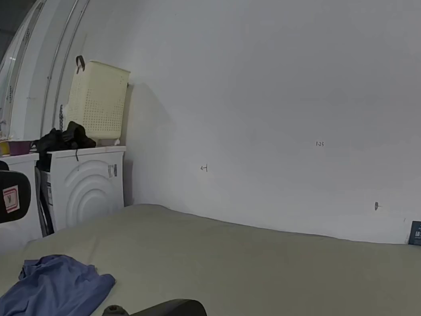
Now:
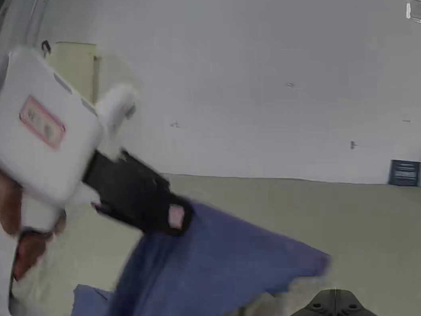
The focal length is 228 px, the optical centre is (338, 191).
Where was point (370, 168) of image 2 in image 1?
[392, 228]
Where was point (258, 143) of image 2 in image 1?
[286, 198]
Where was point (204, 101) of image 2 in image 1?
[235, 150]
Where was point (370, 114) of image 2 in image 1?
[394, 176]
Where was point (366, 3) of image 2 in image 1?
[395, 67]
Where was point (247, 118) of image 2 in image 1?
[277, 173]
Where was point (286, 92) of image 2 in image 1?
[316, 152]
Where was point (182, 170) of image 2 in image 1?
[210, 214]
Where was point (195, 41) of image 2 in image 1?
[230, 89]
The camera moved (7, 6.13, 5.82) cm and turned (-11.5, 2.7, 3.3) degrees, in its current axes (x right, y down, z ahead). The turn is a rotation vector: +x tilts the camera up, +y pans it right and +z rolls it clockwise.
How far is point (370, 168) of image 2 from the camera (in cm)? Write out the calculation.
In image 1: (392, 228)
Lens distortion: small
Corrected for the turn = (392, 228) rotated by (11.5, -2.7, -3.3) degrees = (381, 179)
Shift in x = 381 - 370 = 11 px
Pixels from centre = 381 - 338 = 43 px
Depth = (focal length · move right - pixels from centre · move ahead) / shift = (228 · 7 - 43 · 5.82) / 11 = (1596 - 250.26) / 11 = 1345.74 / 11 = 122.3 cm
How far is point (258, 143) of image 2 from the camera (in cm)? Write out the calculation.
In image 1: (286, 198)
Lens distortion: too large to triangulate
Estimated depth ≈ 110.0 cm
